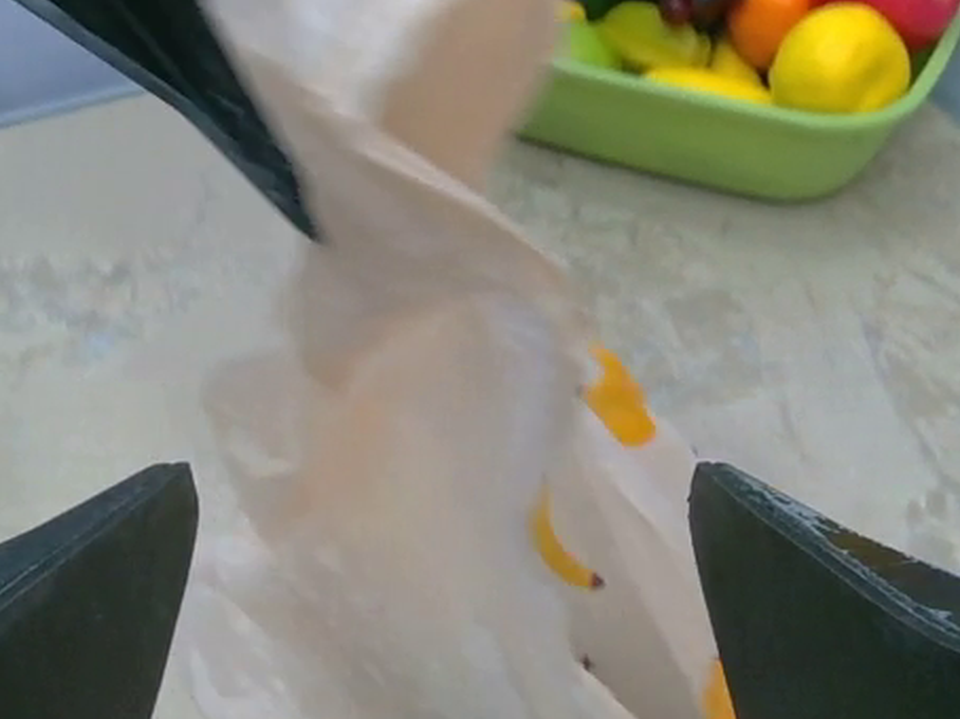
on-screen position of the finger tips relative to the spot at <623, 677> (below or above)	above
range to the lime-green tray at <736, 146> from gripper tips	42.2 cm
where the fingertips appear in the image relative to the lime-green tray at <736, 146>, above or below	below
